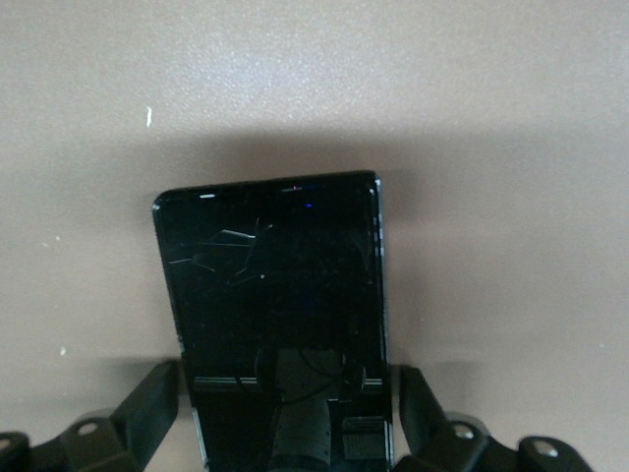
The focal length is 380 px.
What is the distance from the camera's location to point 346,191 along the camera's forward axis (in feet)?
0.37

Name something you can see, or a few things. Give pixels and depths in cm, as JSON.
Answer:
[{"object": "black phone", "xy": [274, 285], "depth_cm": 12.0}]

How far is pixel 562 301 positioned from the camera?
0.14 m

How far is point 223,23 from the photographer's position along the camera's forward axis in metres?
0.11

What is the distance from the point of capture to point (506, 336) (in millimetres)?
139

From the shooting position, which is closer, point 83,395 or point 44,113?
point 44,113

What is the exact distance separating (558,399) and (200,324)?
5.46 inches

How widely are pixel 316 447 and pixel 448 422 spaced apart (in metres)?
0.05

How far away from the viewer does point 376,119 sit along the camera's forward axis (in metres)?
0.12

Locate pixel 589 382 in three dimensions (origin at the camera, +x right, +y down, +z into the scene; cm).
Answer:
(10.5, 5.6, 14.5)

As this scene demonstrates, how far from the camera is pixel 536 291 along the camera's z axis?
135 millimetres

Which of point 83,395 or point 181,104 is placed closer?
point 181,104

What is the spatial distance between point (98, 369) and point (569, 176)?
181mm

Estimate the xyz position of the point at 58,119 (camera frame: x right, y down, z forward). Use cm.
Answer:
(-8.1, -3.7, 11.9)

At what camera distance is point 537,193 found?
125 millimetres

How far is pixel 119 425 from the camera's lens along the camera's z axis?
112 millimetres

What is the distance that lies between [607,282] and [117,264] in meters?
0.17
